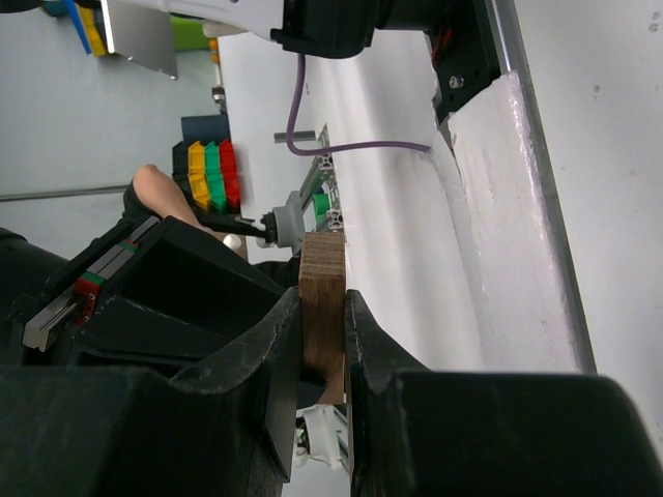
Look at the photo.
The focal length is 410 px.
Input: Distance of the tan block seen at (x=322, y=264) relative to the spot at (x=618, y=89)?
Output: Approximately 8.1 in.
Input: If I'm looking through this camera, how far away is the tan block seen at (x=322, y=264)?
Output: Approximately 5.2 in.
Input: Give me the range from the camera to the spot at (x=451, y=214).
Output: Approximately 16.7 in.
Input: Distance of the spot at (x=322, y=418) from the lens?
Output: Approximately 36.6 in.
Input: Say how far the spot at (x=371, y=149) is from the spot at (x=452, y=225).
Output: Approximately 9.3 in.
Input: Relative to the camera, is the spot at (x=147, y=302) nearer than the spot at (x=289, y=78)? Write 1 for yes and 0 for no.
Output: 1
